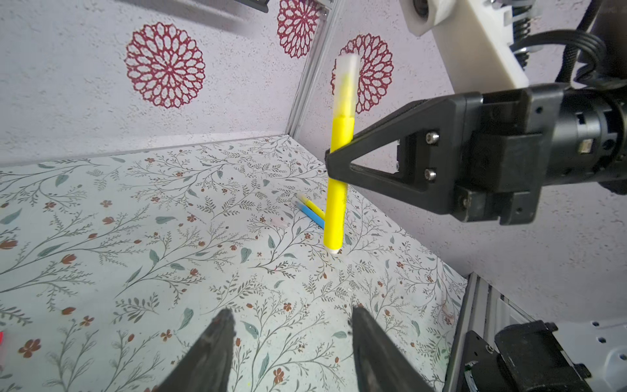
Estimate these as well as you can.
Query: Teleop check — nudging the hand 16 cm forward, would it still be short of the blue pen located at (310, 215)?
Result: Yes
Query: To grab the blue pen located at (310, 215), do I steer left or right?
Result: right
